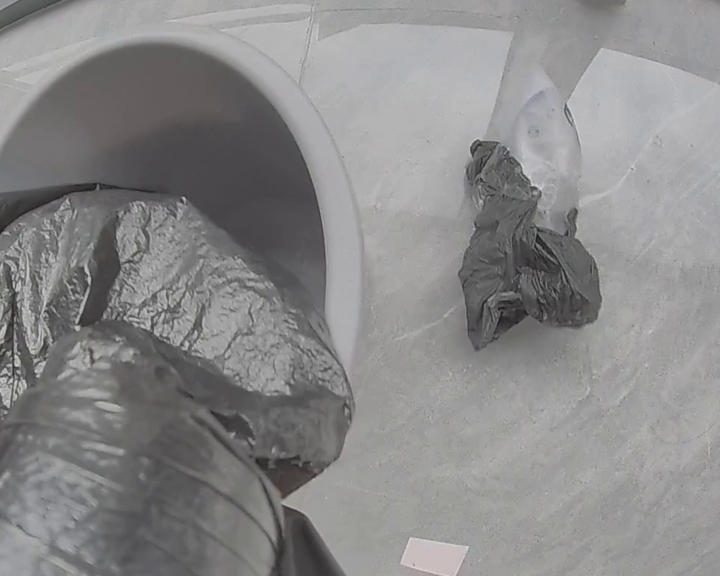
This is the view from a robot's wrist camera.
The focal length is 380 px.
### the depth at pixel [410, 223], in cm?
~35.0 centimetres.

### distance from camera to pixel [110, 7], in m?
~0.417 metres.

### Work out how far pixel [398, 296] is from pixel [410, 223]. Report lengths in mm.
~65 millimetres.

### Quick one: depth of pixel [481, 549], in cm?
~32.7 centimetres.

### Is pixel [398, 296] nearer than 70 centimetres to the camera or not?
Yes.

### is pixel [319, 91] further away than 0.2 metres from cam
Yes.

